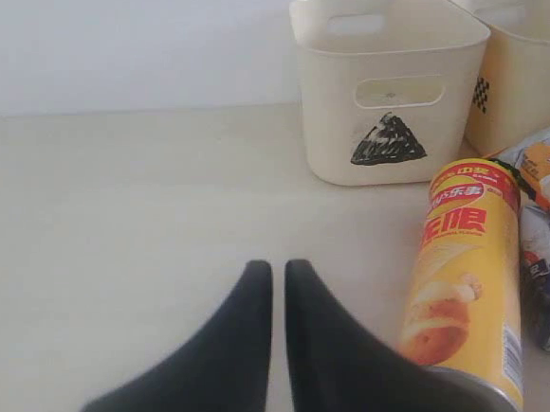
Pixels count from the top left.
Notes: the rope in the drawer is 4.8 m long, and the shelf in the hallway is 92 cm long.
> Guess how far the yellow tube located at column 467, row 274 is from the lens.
About 271 millimetres.
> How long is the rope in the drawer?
4.8 m
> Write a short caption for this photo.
A robot gripper hovers over a pale surface with some containers and packaged snacks off to the right.
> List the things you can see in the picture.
Two bins, a chip tube, snack packets, gripper fingers, a table
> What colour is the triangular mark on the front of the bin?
The triangular mark is black.
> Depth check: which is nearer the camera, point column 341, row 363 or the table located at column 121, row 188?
Point column 341, row 363.
